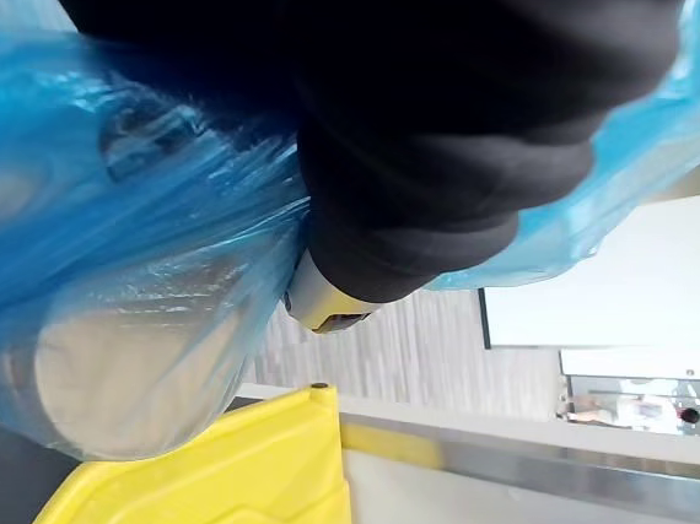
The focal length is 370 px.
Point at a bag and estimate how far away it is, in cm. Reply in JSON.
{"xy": [111, 220], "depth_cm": 7.4}
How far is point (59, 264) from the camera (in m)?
0.074
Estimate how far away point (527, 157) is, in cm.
6.2
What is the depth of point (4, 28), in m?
0.066
